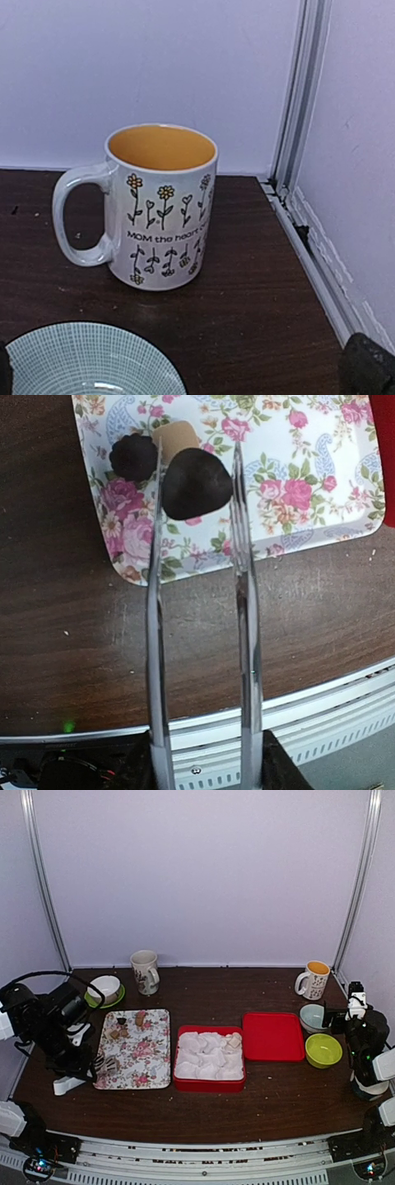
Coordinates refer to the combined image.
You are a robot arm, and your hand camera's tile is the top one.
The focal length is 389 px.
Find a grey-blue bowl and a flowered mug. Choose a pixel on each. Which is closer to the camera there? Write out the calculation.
Grey-blue bowl: pixel (94, 388), depth ~ 20.3 cm
Flowered mug: pixel (159, 205), depth ~ 26.9 cm
Depths: 20.3 < 26.9
Closer: grey-blue bowl
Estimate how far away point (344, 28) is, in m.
0.39
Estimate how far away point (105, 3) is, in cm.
42.7
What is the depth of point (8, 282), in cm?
30.7
